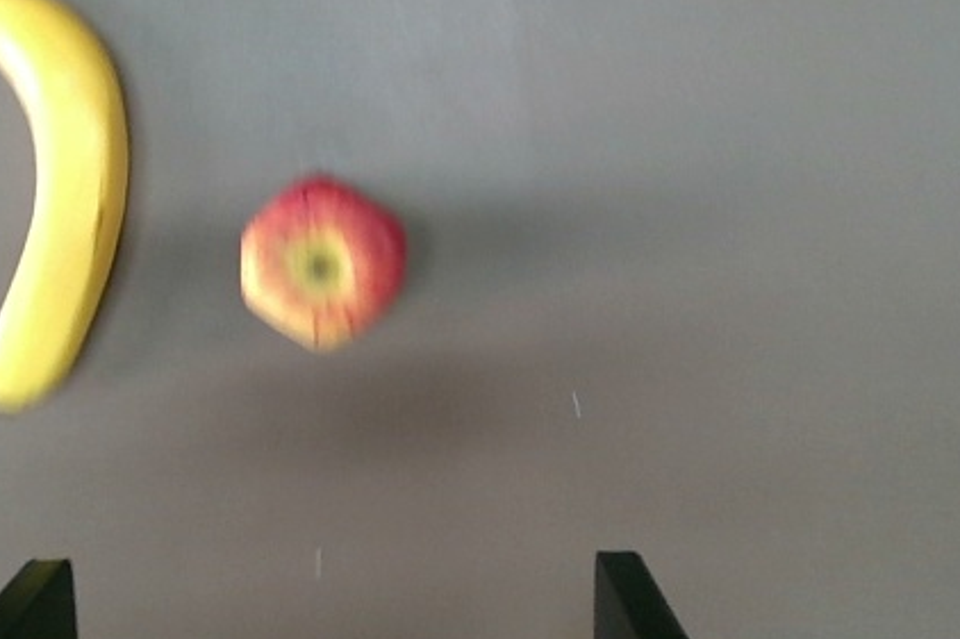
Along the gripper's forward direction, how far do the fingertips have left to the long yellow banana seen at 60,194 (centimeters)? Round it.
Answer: Estimated 21 cm.
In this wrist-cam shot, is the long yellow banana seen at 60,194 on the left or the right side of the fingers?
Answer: That's left.
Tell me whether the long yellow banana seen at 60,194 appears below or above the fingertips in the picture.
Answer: In the picture, the long yellow banana seen at 60,194 is above the fingertips.
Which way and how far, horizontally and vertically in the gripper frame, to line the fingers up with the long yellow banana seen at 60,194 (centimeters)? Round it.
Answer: The gripper should go 13 cm to the left and 6 cm up.
